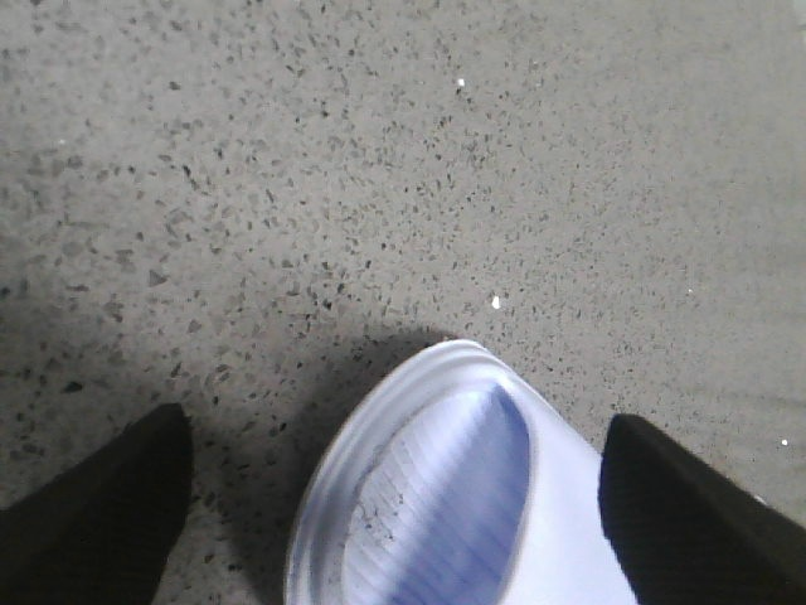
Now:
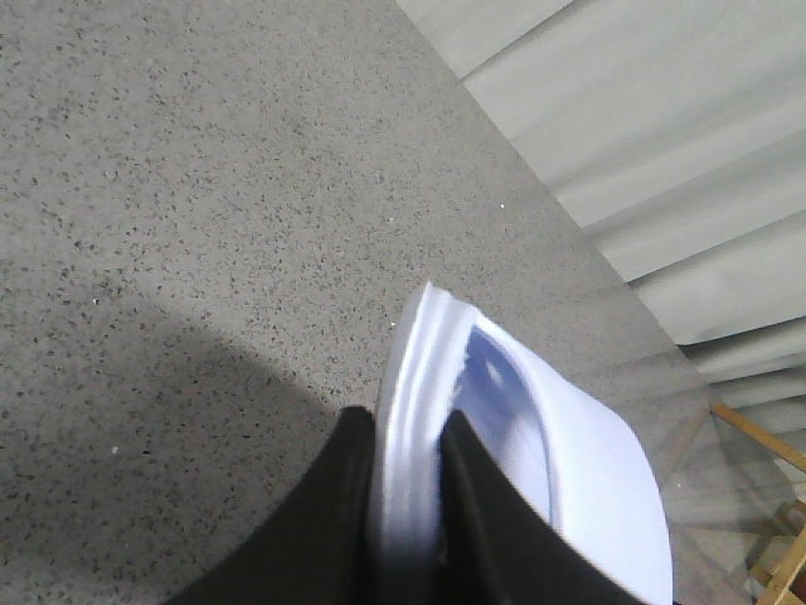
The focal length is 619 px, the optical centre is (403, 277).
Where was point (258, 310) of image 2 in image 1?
[587, 229]
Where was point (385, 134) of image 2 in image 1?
[733, 64]
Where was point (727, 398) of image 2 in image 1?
out of view
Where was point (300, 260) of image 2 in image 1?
[632, 184]
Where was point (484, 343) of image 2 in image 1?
moved
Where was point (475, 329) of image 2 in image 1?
moved
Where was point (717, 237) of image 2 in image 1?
out of view
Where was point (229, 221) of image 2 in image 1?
[585, 115]
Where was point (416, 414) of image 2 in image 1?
moved
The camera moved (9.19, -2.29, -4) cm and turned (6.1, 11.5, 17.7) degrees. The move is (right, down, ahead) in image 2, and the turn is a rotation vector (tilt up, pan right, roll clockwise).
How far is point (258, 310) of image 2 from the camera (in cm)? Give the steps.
Same point in image 1: (587, 229)
Lens distortion: small
Without the rotation = (587, 229) rotated by (-6.1, -11.5, -17.7) degrees = (447, 262)
Shift in x = 447 - 258 = 189 px
Pixels from centre = 447 - 403 = 44 px
Depth = (focal length * move right - pixels from centre * move ahead) / shift = (619 * 9.19 - 44 * (-4)) / 189 = (5688.61 - (-176)) / 189 = 5864.61 / 189 = 31.0 cm
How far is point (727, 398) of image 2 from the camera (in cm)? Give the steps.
Same point in image 1: out of view, so can't triangulate
Depth by eye ≈ 106.4 cm
